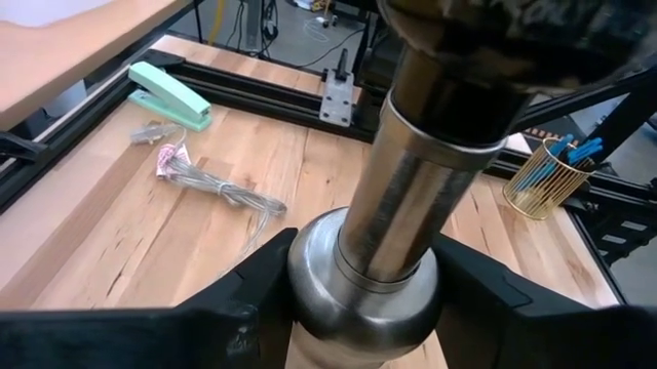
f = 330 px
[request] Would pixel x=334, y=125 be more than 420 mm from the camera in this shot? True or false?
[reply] True
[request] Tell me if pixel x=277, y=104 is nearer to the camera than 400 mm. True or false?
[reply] False
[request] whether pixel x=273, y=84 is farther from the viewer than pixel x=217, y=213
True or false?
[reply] True
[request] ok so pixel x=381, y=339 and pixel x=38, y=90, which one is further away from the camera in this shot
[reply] Given pixel x=381, y=339 and pixel x=38, y=90, the farther one from the lens is pixel x=38, y=90.
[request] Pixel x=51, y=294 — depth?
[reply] Measured from the camera, pixel x=51, y=294 is 285 mm away.
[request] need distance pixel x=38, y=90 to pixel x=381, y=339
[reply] The distance from pixel x=38, y=90 to pixel x=381, y=339 is 572 mm.
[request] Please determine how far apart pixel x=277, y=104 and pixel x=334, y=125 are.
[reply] Between pixel x=277, y=104 and pixel x=334, y=125, the distance is 103 mm.
